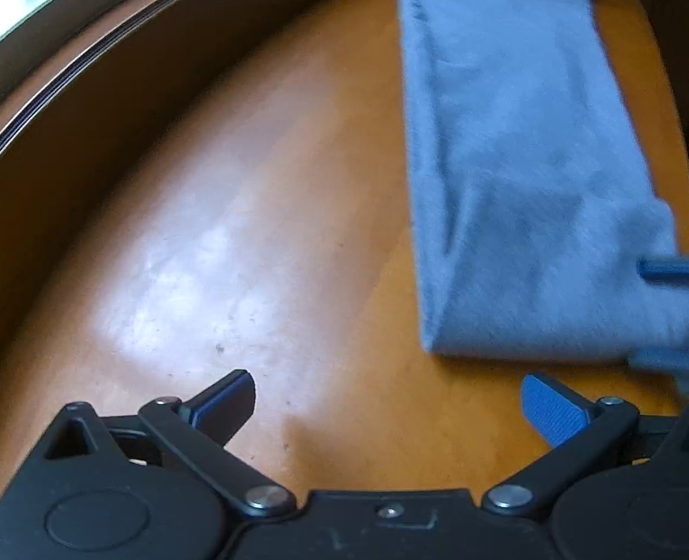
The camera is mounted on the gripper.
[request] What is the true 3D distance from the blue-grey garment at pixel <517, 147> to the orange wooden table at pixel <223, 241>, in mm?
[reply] 177mm
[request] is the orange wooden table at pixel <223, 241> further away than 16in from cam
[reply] nope
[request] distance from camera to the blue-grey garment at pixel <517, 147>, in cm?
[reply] 22.0cm
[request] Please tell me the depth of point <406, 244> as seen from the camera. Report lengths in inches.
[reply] 8.3in
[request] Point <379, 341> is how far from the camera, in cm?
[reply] 18.4cm
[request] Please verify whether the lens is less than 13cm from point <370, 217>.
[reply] nope
